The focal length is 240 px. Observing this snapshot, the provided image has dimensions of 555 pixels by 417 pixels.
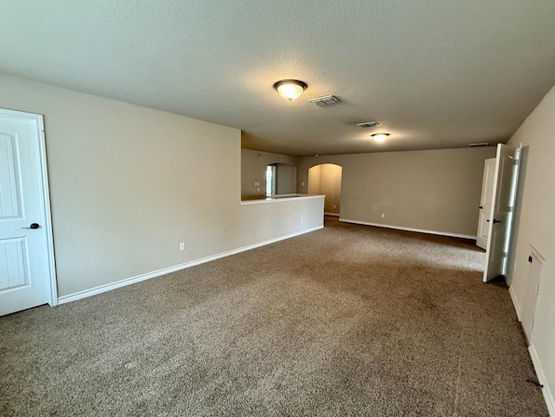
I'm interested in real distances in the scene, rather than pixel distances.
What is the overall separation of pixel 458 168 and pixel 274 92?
6.07 meters

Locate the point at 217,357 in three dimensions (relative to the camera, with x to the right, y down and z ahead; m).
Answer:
(-0.49, 1.21, 1.99)

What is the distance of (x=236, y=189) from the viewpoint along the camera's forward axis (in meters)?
4.65

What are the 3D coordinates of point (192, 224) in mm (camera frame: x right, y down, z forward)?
(-1396, 258, 4004)

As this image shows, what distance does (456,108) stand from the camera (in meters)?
3.05

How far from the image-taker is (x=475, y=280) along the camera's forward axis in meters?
3.63

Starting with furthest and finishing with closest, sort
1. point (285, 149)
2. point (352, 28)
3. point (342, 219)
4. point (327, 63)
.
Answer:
1. point (342, 219)
2. point (285, 149)
3. point (327, 63)
4. point (352, 28)

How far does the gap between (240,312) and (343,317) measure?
1.09 metres

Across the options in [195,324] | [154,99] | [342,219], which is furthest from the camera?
[342,219]

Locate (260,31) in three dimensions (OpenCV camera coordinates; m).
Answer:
(-0.11, -1.15, 1.57)

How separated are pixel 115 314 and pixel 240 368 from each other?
159cm

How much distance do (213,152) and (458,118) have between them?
3767 mm

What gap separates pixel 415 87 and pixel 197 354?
318 centimetres

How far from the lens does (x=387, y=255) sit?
481cm

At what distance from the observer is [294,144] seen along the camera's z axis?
243 inches

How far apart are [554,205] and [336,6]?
2.28 m

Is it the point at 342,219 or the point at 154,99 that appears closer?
the point at 154,99

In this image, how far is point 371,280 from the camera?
357cm

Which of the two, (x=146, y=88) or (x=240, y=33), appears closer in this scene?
(x=240, y=33)

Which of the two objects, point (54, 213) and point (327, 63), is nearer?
point (327, 63)

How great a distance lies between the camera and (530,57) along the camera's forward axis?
179 cm

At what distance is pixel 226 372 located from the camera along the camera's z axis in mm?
1840

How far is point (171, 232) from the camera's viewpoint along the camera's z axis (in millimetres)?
3748
